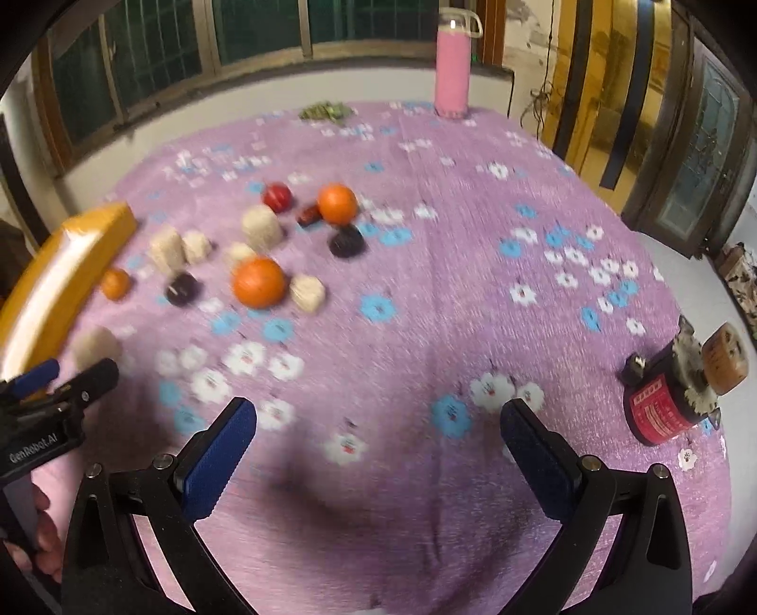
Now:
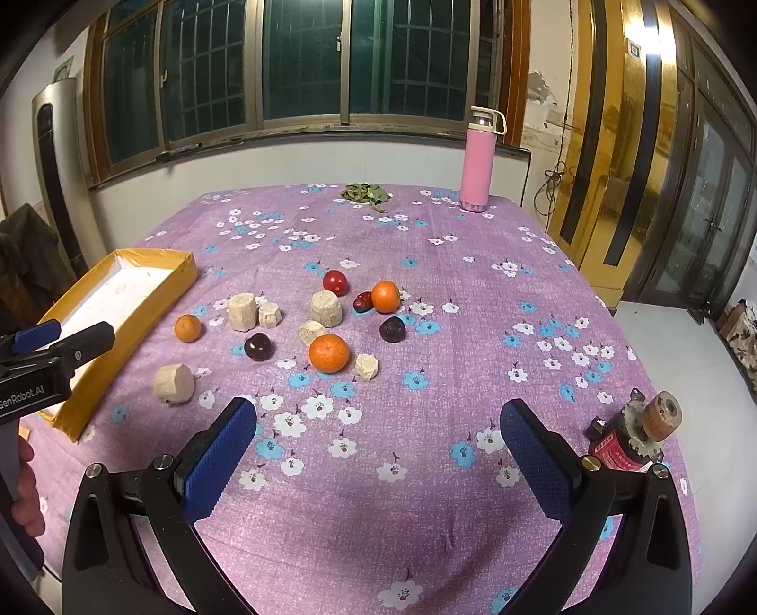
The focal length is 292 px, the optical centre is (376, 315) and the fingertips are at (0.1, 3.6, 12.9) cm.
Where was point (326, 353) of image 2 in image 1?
[252, 282]
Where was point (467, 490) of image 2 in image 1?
[459, 473]
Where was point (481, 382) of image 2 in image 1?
[472, 304]
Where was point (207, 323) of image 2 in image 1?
[137, 274]
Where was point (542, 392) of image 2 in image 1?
[559, 318]
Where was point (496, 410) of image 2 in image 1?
[497, 345]
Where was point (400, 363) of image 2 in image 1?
[357, 285]
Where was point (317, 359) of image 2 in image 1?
[242, 292]
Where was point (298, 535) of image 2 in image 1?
[227, 541]
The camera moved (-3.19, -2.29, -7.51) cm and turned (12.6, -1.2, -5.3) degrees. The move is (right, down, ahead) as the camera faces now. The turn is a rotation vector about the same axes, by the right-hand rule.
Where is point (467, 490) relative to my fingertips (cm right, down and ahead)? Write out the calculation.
In image 1: (459, 473)
Lens distortion: too large to triangulate
Estimated depth ≈ 17.6 cm
Right of the camera ≈ 6.6 cm
Down from the camera ≈ 12.7 cm
From the fingertips = (right, down, depth) - fingertips = (6.6, 12.7, 17.6) - (0.1, 3.6, 12.9) = (6.5, 9.1, 4.7) cm
Between the fingers? no
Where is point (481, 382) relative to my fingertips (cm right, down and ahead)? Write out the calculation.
In image 1: (472, 304)
Lens distortion: small
With the camera's turn undone = (472, 304) rotated by (-12.6, 1.2, 5.3) degrees = (478, 378)
Parallax in y = 378 - 382 = -4 px, too small to triangulate
Estimated depth ≈ 25.2 cm
Right of the camera ≈ 9.7 cm
Down from the camera ≈ 6.1 cm
From the fingertips = (right, down, depth) - fingertips = (9.7, 6.1, 25.2) - (0.1, 3.6, 12.9) = (9.6, 2.5, 12.3) cm
Between the fingers? no
